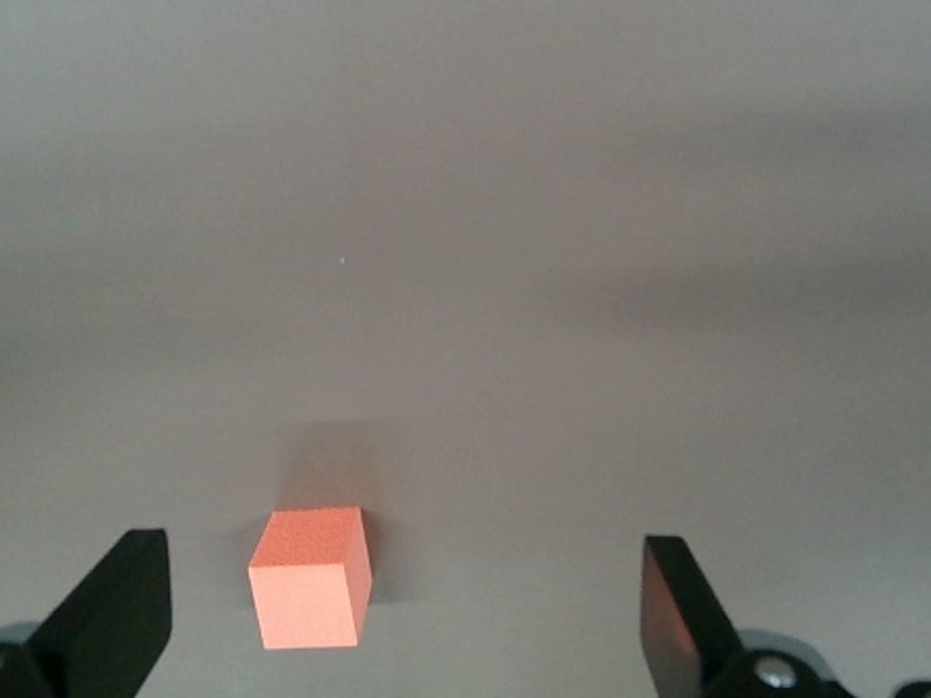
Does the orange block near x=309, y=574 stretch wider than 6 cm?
yes
